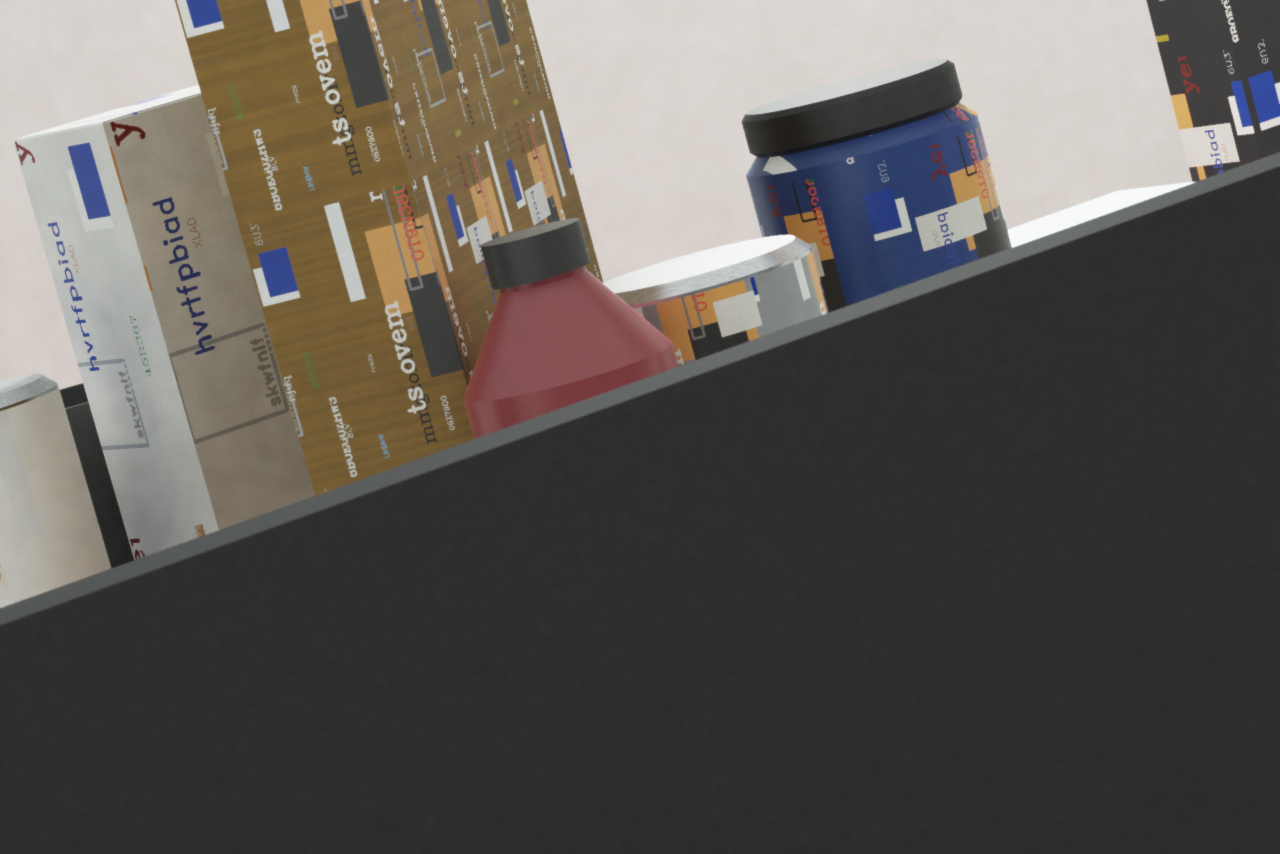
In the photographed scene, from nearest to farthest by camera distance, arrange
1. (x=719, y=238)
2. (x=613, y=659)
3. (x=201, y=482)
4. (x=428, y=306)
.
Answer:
1. (x=613, y=659)
2. (x=428, y=306)
3. (x=201, y=482)
4. (x=719, y=238)

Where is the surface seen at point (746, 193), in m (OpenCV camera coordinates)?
(0.114, -0.250, 4.874)

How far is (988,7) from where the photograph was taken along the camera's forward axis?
4.704 meters

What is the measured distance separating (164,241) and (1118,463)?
0.588 meters

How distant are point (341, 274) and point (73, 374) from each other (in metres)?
3.995

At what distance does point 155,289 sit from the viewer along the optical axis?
146.8 centimetres

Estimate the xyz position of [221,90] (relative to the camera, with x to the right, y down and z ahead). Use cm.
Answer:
(-12.4, -10.0, 134.6)

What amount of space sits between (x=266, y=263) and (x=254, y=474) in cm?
14.7

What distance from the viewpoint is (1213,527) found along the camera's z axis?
95.7 cm

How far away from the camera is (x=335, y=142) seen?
134.2 cm

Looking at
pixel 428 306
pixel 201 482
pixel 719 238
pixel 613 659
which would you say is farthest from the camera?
pixel 719 238

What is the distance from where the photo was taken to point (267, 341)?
1489 millimetres

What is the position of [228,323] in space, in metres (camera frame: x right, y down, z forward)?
(-0.134, -0.034, 1.482)

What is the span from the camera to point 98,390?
151.9 centimetres

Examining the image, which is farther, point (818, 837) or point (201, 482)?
point (201, 482)

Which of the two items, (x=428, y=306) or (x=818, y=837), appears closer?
(x=818, y=837)

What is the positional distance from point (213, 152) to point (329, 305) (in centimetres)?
14.7

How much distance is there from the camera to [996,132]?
4.734m

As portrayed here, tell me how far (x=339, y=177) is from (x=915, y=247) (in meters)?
0.236

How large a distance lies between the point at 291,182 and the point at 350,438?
0.078 m

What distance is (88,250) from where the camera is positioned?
58.83 inches

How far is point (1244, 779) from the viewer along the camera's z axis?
0.959m
